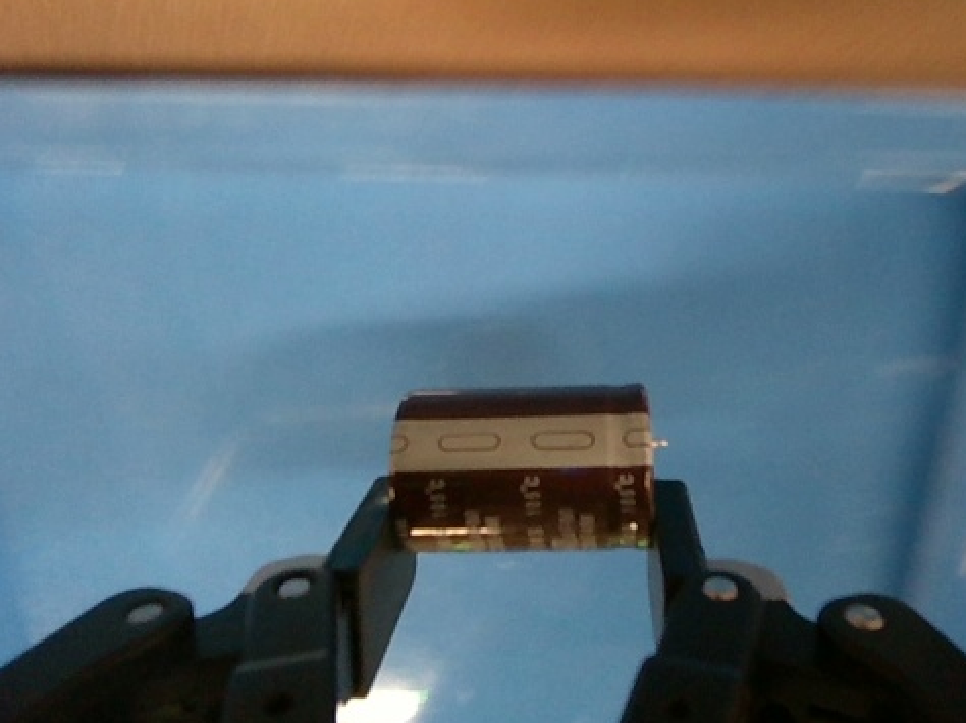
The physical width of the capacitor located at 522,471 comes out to 1 inch.
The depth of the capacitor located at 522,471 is 6 inches.
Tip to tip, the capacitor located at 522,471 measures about 2 inches.
